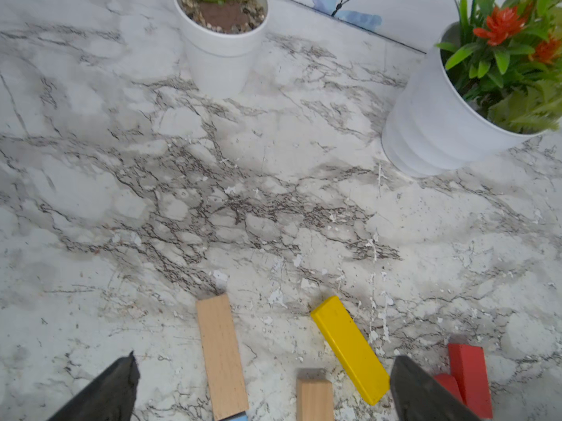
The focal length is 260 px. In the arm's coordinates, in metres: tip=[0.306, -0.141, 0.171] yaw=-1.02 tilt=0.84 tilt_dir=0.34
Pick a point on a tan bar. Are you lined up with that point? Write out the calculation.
Tan bar: at (222, 355)
Where the gripper would land if it went straight down: (220, 340)
Gap right in the image ≈ 0.002 m
Gap up in the image ≈ -0.012 m
Image right, in the arm's axes = (cos(yaw), sin(yaw)) = (cos(-1.02), sin(-1.02)) = (0.523, -0.852)
Image up, in the arm's axes = (-sin(yaw), cos(yaw)) = (0.852, 0.523)
Move = gap right × image right + gap up × image up = 0.002 × (0.523, -0.852) + (-0.012) × (0.852, 0.523) = (-0.009, -0.008) m
Goal = tip + move = (0.306, -0.141) + (-0.009, -0.008) = (0.297, -0.149) m
Distance to move = √((-0.009)² + (-0.008)²) = 0.012 m
Lined up (within 0.02 m)? 0.012 < 0.02, so yes
